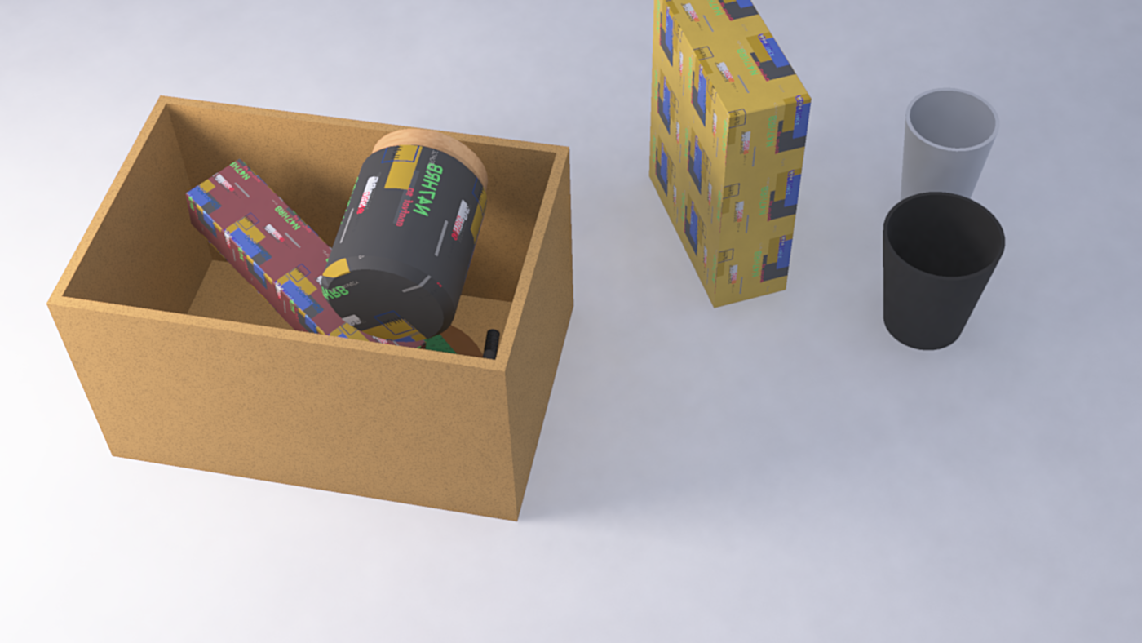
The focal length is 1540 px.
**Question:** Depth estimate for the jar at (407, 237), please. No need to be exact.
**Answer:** The camera is separated from the jar at (407, 237) by 97 cm.

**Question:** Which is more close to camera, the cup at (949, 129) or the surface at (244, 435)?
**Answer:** Comparing the cup at (949, 129) and the surface at (244, 435), the smaller distance from the camera belongs to the surface at (244, 435).

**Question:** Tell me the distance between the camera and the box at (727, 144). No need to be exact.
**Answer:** From the viewpoint of this photo, the box at (727, 144) is 105 cm away.

